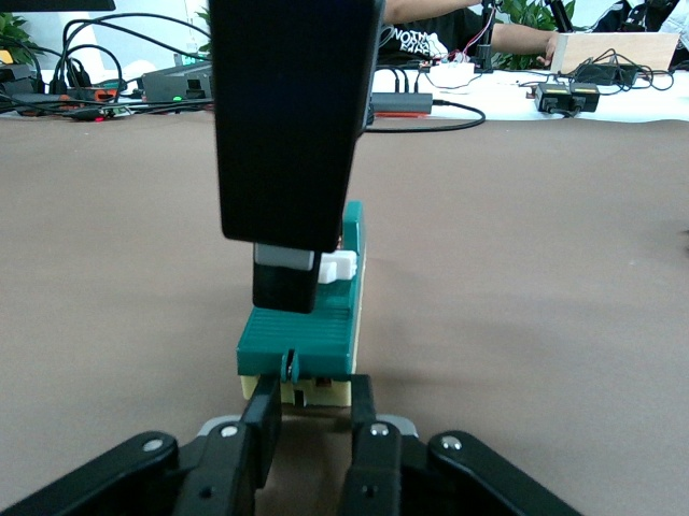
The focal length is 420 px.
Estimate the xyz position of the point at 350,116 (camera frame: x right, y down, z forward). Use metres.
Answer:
(0.001, -0.034, 0.095)

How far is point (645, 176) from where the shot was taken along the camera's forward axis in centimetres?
39.1

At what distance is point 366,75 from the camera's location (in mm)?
91

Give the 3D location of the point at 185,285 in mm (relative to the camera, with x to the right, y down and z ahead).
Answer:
(-95, 13, 244)

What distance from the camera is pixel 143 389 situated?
17.7 cm

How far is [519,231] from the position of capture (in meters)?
0.298

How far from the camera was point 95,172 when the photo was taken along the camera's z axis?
1.379ft

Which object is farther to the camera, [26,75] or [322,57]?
[26,75]

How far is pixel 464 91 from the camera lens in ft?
2.811

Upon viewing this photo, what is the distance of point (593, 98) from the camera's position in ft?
2.216

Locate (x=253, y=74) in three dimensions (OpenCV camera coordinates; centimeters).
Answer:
(-2.1, -4.2, 9.2)

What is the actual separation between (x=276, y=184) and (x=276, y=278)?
1.36 inches

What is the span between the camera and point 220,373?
18.5cm

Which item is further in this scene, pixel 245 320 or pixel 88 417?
pixel 245 320

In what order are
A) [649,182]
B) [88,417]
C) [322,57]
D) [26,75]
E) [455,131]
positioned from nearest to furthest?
[322,57] < [88,417] < [649,182] < [455,131] < [26,75]

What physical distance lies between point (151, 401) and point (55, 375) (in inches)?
2.00

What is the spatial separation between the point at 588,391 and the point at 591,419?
1.5cm

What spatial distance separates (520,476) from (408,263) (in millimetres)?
172

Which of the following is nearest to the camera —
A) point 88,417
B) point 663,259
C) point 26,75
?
point 88,417

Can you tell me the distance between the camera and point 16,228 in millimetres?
312

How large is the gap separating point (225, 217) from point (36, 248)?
249 mm

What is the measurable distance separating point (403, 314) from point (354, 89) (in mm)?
145

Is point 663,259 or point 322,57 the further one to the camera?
point 663,259
